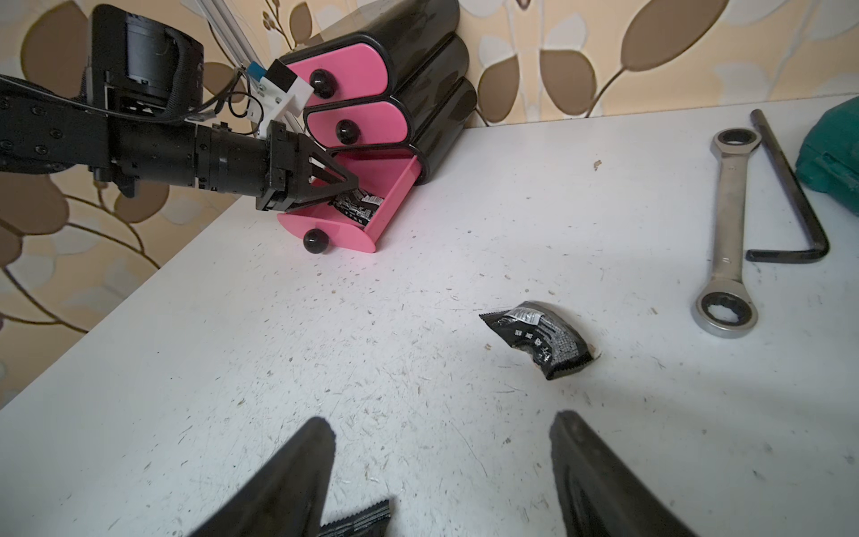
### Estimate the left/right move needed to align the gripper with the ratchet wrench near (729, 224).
24.5cm right

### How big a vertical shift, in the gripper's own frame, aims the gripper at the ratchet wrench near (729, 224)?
0.3cm up

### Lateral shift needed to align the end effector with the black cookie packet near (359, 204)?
10.8cm left

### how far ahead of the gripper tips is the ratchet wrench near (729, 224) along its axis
17.9cm

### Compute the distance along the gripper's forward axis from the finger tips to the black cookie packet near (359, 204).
33.5cm

